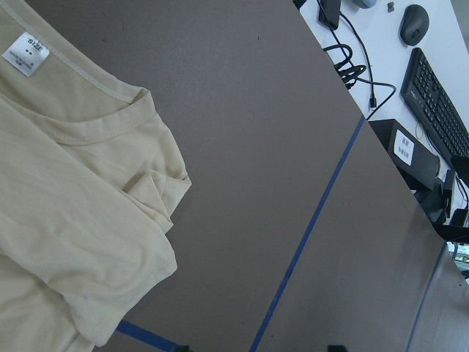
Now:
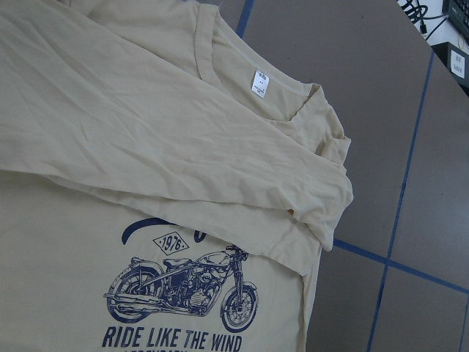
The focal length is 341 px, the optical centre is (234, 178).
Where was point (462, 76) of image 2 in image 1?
[408, 163]
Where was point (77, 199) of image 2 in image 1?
out of view
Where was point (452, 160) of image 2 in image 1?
[374, 255]
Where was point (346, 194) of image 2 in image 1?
[157, 261]
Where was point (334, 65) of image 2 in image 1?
[192, 79]
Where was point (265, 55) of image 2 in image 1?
[53, 19]
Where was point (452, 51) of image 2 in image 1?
[398, 131]
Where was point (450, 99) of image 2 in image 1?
[381, 180]
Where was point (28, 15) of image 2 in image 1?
out of view
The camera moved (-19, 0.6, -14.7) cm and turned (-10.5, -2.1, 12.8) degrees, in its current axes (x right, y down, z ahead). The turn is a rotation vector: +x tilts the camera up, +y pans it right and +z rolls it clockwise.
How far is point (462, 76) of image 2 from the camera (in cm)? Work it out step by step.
Same point in image 1: (408, 163)
Lens distortion: small
With the camera's turn undone = (408, 163) rotated by (10.5, 2.1, -12.8) degrees = (415, 56)
Disparity in x = 415 - 462 = -47 px
Pixels from centre = 415 - 234 = 181 px
Depth = (focal length * move right - pixels from centre * move ahead) / disparity = (341 * (-19) - 181 * (-14.7)) / (-47) = (-6479 - (-2660.7)) / (-47) = -3818.3 / (-47) = 81.2 cm
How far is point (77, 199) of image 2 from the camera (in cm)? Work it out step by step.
Same point in image 1: out of view, so can't triangulate
Estimated depth ~ 26.9 cm
